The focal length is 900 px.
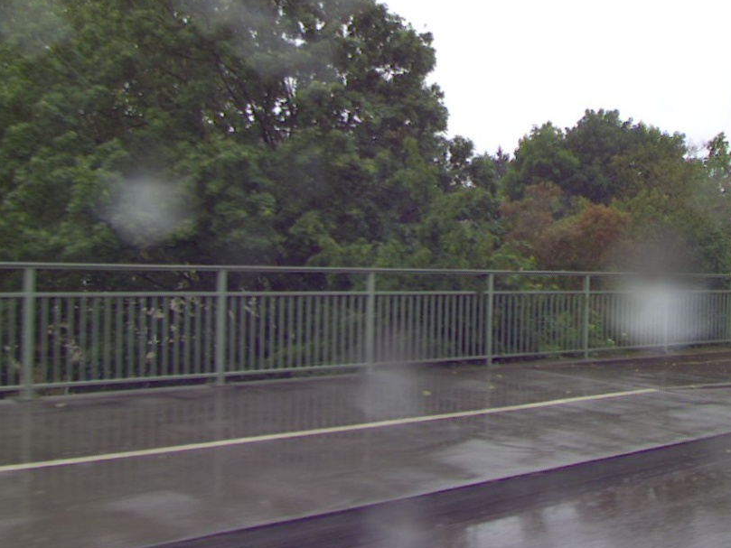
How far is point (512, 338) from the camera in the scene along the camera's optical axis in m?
13.5

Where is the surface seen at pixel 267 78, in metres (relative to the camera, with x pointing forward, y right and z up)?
(17.72, -1.93, 3.71)

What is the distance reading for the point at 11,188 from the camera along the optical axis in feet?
61.3

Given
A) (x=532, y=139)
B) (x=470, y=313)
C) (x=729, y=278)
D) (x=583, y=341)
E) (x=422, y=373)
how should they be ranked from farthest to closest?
(x=532, y=139) > (x=729, y=278) > (x=583, y=341) > (x=470, y=313) > (x=422, y=373)

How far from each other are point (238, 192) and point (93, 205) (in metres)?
2.43

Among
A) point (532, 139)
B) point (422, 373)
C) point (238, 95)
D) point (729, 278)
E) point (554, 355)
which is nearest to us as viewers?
point (422, 373)

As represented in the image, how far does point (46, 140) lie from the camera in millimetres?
17640

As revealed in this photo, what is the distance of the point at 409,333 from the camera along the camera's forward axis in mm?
12076

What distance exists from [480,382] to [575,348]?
3528mm

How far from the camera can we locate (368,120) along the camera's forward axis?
17.9 meters

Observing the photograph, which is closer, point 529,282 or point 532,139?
point 529,282

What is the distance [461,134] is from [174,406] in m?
14.3

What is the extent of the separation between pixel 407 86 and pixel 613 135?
35.6 m

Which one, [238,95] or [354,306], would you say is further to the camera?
[238,95]

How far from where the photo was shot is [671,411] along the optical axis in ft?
29.2

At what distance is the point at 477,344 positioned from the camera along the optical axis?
510 inches

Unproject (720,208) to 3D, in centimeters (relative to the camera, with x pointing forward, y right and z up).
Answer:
(1921, 767, 135)

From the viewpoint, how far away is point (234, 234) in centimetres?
1426

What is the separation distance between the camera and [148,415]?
9229 millimetres

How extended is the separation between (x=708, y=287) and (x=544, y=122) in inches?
1524

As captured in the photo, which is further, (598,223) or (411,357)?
(598,223)

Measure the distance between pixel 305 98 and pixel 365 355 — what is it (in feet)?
15.9

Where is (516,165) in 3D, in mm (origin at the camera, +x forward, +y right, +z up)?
(54548, 9232, 6362)
